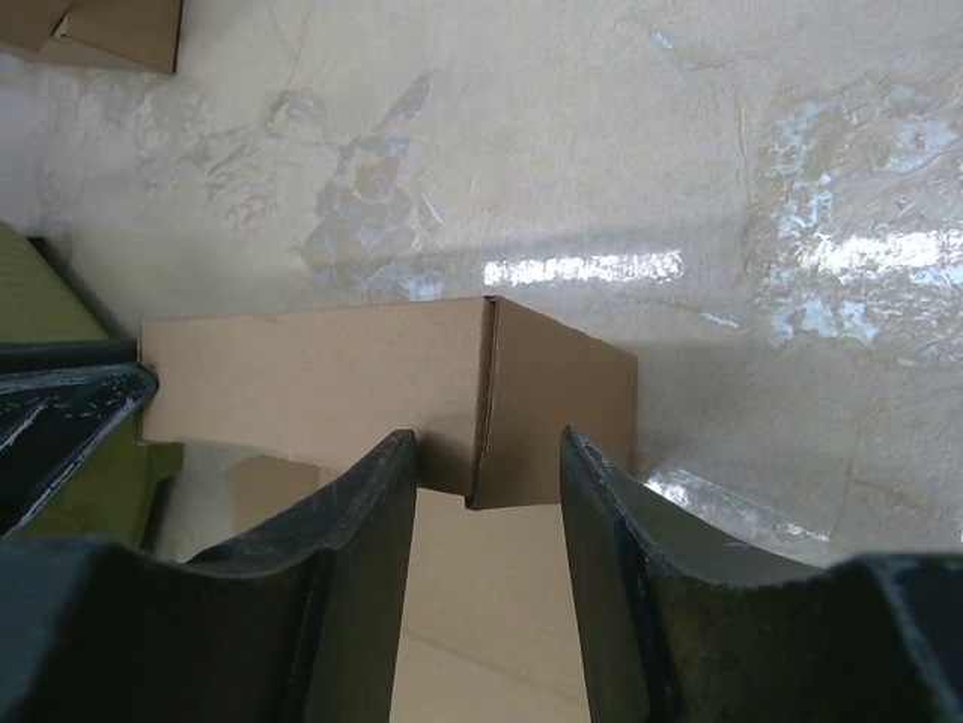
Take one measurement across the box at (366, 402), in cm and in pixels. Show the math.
Physical size ≈ 18.8 cm
Edges: (151, 402), (635, 402)
Size in pixels = 635 - 151 = 484 px
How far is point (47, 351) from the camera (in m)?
0.227
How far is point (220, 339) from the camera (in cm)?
20.7
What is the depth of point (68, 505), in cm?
34.9
